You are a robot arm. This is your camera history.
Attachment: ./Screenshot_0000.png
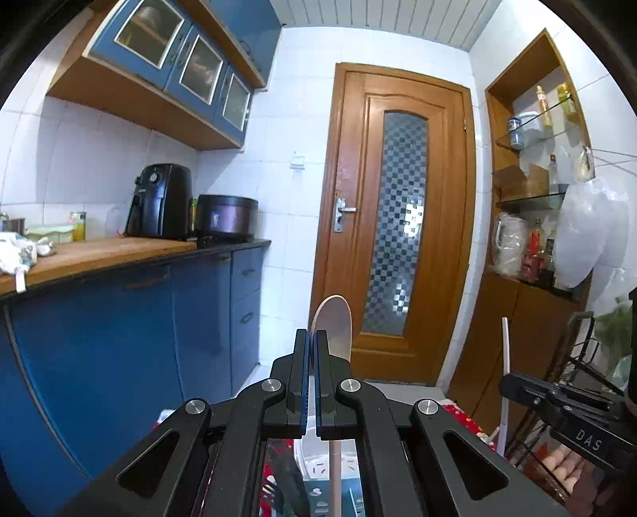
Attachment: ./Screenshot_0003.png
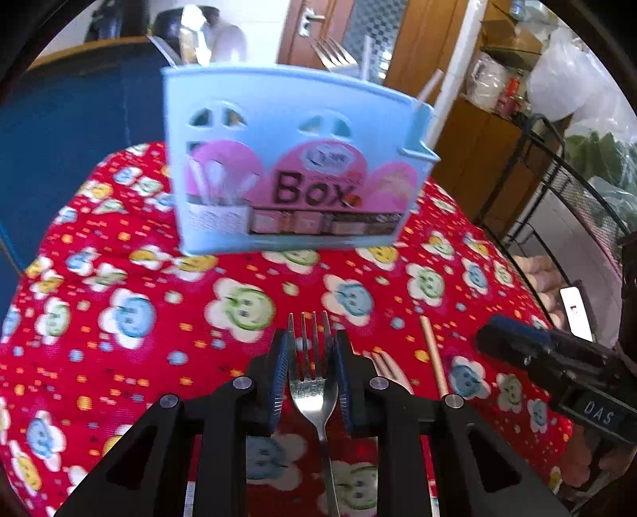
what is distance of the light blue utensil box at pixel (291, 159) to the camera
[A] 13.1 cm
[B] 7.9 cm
A
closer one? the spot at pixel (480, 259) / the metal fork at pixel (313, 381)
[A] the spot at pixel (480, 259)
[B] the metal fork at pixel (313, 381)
B
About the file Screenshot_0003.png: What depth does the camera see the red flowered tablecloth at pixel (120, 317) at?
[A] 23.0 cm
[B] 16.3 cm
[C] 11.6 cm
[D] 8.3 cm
C
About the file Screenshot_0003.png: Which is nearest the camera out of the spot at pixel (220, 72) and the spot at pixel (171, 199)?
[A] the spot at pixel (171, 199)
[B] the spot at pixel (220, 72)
B
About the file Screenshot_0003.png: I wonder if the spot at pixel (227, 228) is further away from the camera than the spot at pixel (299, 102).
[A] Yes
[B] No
A
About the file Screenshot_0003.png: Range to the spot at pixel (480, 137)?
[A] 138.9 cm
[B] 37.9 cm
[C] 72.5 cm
C
